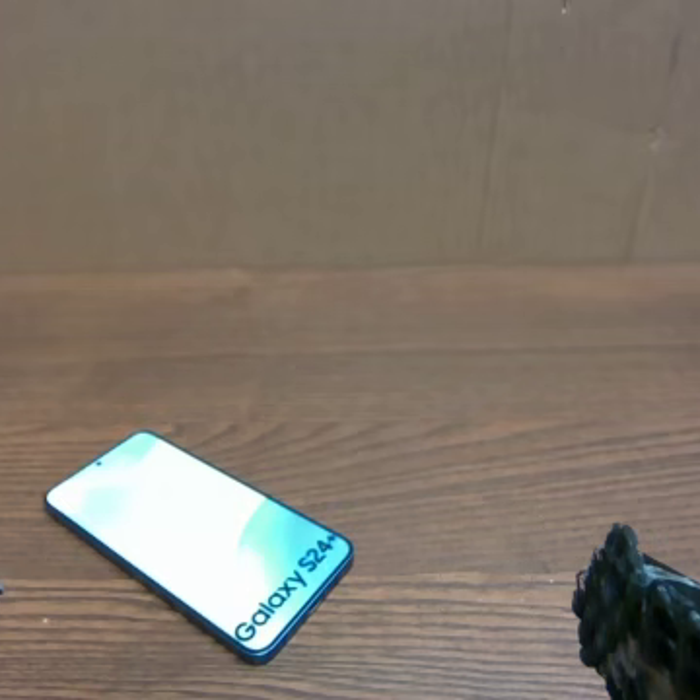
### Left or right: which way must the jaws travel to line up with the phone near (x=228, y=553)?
left

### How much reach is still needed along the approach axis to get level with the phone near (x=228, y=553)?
approximately 15.8 cm

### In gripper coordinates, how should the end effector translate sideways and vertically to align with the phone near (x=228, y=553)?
3.2 cm to the left and 14.7 cm down

